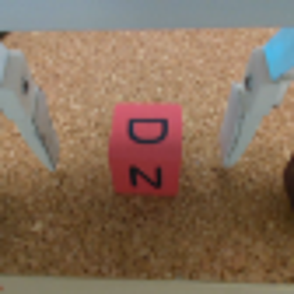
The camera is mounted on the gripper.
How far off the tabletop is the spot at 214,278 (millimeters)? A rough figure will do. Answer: ~0 millimetres
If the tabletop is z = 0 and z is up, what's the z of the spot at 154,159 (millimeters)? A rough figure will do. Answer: ~32 millimetres
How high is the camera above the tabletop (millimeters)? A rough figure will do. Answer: ~174 millimetres
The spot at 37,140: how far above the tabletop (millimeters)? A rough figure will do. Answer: ~37 millimetres
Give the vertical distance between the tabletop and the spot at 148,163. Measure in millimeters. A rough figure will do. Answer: ~29 millimetres
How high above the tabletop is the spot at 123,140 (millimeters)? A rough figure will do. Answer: ~35 millimetres
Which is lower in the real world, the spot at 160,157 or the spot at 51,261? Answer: the spot at 51,261
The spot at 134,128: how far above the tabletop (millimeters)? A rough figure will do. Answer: ~36 millimetres
